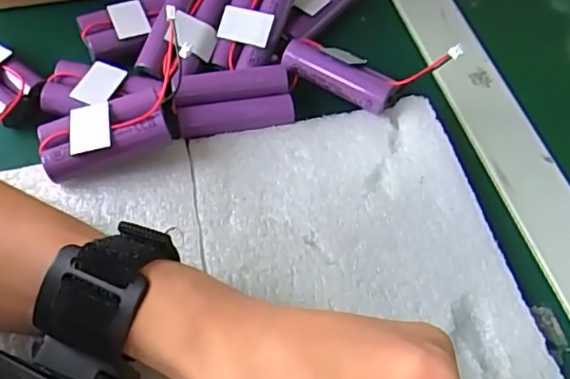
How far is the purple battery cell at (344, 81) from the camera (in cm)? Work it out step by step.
Edge pixels: (286, 47), (388, 98)
True span ≈ 6.7 cm
Apparent span = √((388 − 286)² + (98 − 47)²) = 114 px
Focal length ≈ 580 px
Depth = focal length × true span ÷ apparent span = 580 × 6.7 ÷ 114 = 34.1 cm
